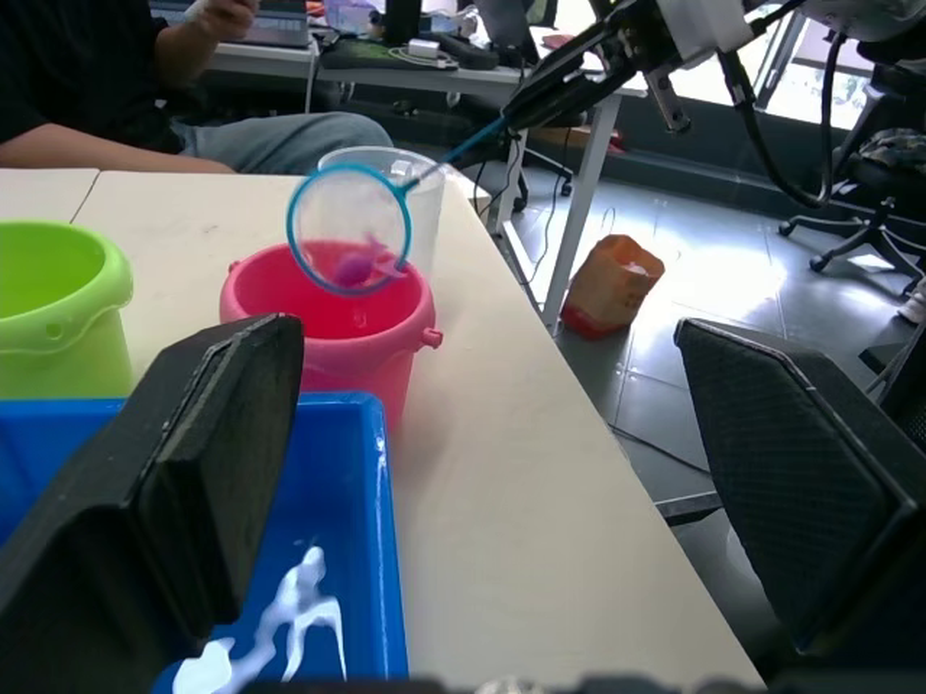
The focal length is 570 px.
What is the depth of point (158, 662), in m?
0.065
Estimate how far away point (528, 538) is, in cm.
31.5
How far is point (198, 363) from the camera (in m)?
0.070
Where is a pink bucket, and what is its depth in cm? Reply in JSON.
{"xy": [374, 343], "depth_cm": 29.8}
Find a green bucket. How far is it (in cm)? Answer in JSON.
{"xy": [81, 333], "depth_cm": 29.6}
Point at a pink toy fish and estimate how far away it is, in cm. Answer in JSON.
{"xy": [365, 260], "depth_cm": 34.0}
